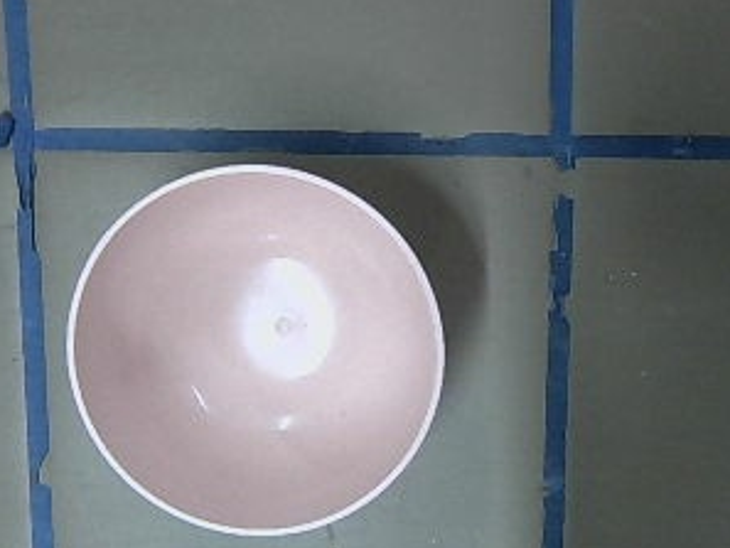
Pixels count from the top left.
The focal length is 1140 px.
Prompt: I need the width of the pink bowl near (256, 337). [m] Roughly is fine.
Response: 0.15 meters.

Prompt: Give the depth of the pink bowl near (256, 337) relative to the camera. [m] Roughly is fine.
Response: 0.51 meters.

